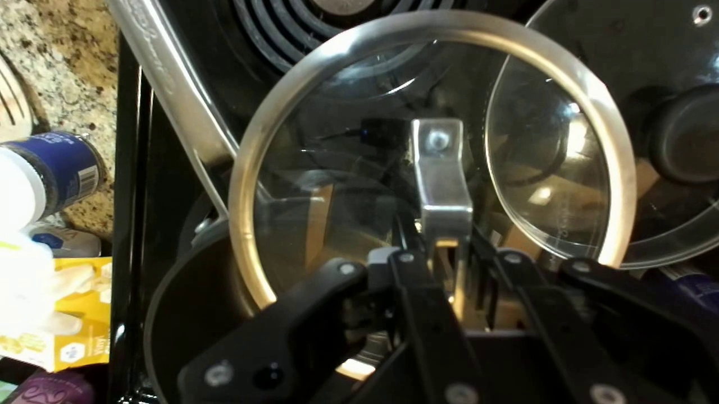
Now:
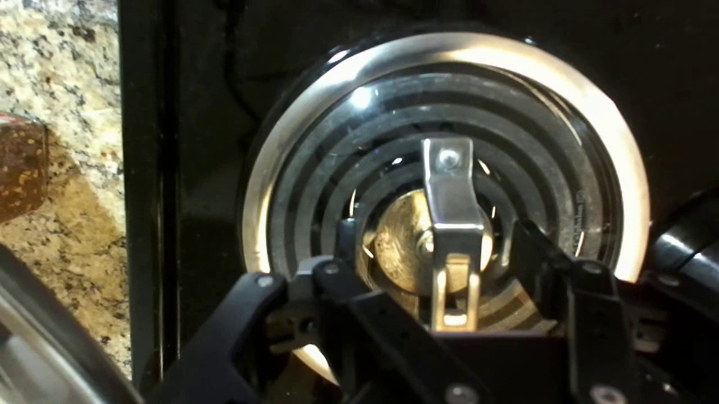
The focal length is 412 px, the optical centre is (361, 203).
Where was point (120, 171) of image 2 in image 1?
out of view
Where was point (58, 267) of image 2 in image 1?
[66, 19]
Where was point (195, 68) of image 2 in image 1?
out of view
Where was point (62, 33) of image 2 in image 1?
out of view
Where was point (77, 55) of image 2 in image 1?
out of view
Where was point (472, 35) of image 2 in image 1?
out of view
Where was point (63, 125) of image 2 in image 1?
out of view
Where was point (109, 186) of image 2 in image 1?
out of view
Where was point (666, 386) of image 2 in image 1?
on the gripper
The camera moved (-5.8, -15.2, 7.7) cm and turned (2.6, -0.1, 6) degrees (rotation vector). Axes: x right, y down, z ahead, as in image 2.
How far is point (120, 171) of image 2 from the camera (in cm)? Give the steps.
Same point in image 1: out of view, so can't triangulate
Depth by eye ≈ 24.9 cm
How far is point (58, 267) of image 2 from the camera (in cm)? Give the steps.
Same point in image 1: (66, 19)
Lens distortion: small
With the camera's turn undone = (66, 19) rotated by (-2.6, 0.1, -6) degrees = (56, 72)
Shift in y = 72 − 267 = -195 px
Pixels from centre = 72 − 203 = -131 px
Depth = (focal length × move down − pixels from centre × move ahead) ÷ shift = (412 × (-15.2) − (-131) × 7.7) ÷ (-195) = (-6262.4 − (-1008.7)) ÷ (-195) = -5253.7 ÷ (-195) = 26.9 cm
